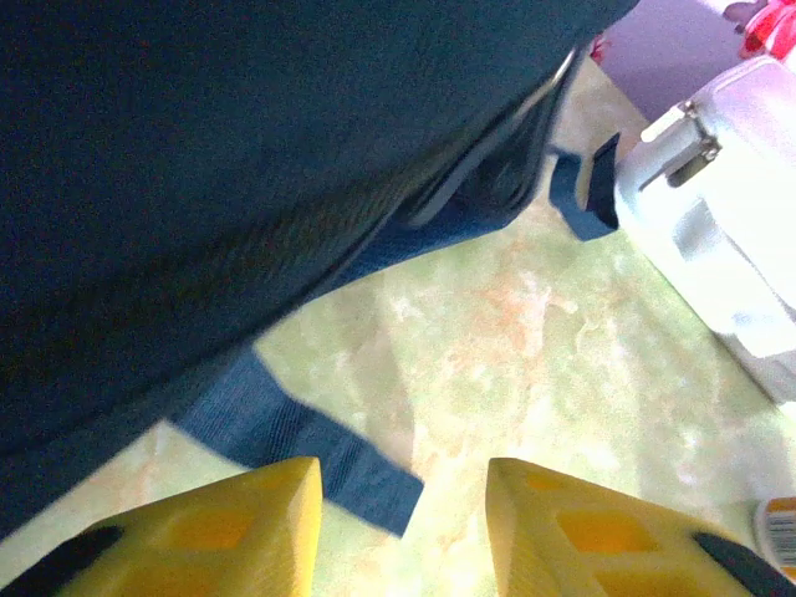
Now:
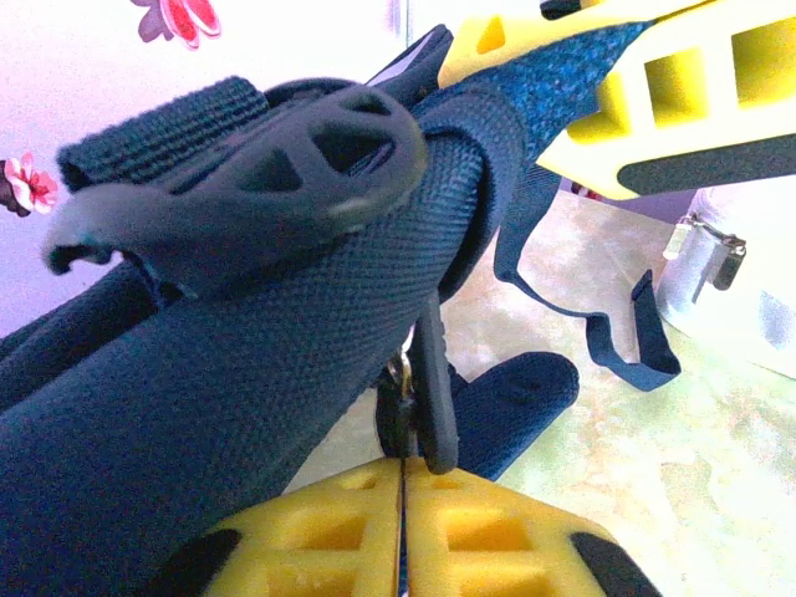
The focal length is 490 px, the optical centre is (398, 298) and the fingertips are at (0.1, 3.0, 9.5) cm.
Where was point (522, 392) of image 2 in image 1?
[471, 198]
